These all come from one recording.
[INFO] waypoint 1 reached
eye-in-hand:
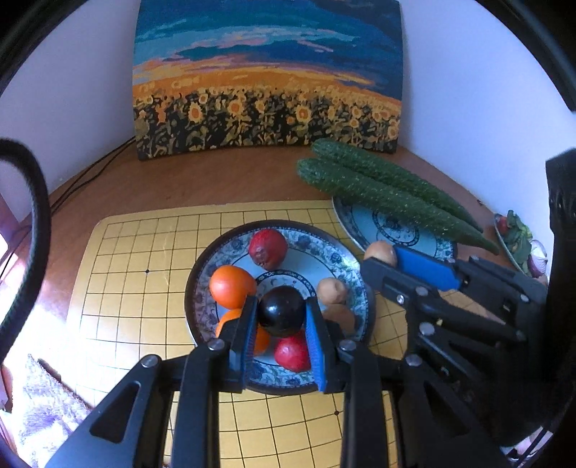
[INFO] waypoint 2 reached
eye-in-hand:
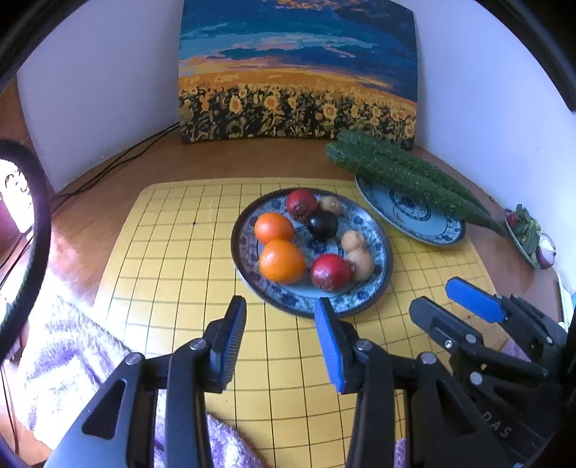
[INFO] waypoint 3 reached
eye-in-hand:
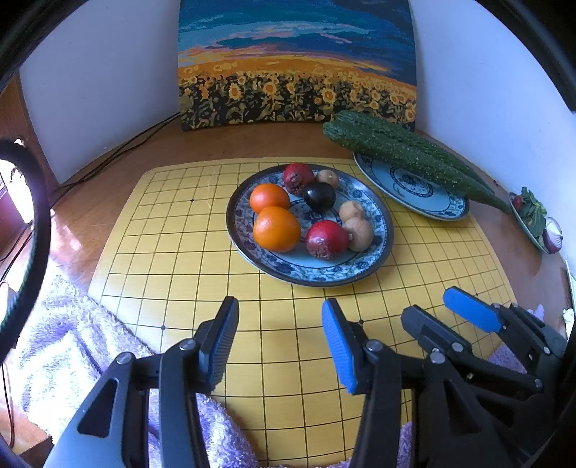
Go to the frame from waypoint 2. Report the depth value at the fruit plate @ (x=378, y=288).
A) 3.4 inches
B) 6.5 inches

B

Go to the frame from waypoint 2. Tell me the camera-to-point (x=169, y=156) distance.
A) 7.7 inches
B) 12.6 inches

B

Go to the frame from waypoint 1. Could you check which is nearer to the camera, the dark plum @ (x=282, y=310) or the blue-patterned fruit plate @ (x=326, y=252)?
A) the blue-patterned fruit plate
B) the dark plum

B

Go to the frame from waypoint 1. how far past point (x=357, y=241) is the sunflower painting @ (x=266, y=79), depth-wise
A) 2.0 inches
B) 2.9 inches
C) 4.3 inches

B

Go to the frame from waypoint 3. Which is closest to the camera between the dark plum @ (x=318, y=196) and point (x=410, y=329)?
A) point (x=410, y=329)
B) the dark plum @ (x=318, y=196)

A

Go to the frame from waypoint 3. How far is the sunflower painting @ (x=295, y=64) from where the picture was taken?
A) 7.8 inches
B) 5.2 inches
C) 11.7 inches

C

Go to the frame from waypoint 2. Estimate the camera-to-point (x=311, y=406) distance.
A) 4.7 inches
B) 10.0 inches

A

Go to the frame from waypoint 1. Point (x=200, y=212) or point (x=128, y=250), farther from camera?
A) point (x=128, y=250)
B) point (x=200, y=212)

B

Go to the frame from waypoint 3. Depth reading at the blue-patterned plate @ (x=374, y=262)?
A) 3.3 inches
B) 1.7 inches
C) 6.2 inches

C

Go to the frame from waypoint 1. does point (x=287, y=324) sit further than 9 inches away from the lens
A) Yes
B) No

B

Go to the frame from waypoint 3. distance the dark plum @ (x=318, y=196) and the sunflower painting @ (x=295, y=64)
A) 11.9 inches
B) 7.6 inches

A

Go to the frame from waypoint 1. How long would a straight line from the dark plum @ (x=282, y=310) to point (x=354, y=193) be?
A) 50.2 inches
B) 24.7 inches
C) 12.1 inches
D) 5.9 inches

D

